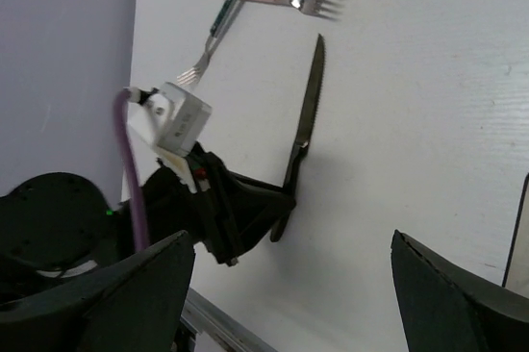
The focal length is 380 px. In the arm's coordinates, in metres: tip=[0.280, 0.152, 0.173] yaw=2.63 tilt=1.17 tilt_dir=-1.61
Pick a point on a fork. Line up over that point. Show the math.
Fork: at (309, 1)
Spot straight below the gripper: (470, 234)
Offset right in the picture ≈ -0.152 m
Offset up in the picture ≈ 0.232 m
Picture right, in the arm's axes = (cos(yaw), sin(yaw)) = (cos(2.63), sin(2.63)) = (-0.872, 0.490)
Picture up, in the arm's axes = (-sin(yaw), cos(yaw)) = (-0.490, -0.872)
Move = offset right × picture right + offset up × picture up = -0.152 × (-0.872, 0.490) + 0.232 × (-0.490, -0.872) = (0.019, -0.277) m
Target = tip + move = (0.280, 0.152) + (0.019, -0.277) = (0.299, -0.125) m
Distance to move = √(0.019² + (-0.277)²) = 0.278 m
Already lined up (within 0.02 m)? 0.278 ≥ 0.02, so no
